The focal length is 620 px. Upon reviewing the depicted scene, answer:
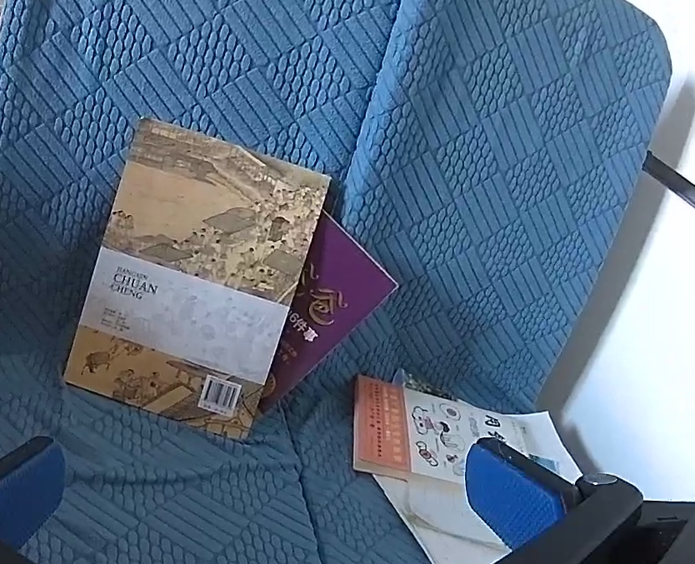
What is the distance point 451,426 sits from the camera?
2.285 ft

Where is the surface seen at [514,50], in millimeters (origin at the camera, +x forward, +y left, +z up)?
(585, -173, 231)

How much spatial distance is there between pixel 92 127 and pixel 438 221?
0.359 m

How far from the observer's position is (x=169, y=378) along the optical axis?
57.1 centimetres

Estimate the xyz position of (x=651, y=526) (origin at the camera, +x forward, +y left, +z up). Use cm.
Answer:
(8.6, -5.0, -3.8)

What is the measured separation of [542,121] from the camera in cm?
63.3

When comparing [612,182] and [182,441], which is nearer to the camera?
[182,441]

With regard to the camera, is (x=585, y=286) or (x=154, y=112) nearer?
(x=154, y=112)

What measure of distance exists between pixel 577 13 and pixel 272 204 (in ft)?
1.253

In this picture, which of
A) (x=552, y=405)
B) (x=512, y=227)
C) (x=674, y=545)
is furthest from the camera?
(x=552, y=405)

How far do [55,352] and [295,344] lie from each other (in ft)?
0.800

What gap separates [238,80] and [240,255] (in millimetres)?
163

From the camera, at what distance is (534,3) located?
56.8cm

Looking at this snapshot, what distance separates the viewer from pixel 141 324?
566mm

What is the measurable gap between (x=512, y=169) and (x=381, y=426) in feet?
1.010

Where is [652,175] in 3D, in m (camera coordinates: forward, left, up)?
(0.790, -0.430, 0.147)

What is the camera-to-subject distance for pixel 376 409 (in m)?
0.676

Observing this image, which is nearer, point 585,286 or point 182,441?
point 182,441

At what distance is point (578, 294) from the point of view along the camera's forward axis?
751 mm

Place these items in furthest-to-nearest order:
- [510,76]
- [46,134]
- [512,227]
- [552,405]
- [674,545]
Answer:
1. [552,405]
2. [512,227]
3. [510,76]
4. [46,134]
5. [674,545]

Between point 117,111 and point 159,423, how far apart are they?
11.63 inches

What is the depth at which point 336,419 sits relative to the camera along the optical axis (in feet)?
2.183

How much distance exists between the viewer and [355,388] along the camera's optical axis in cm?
71.7
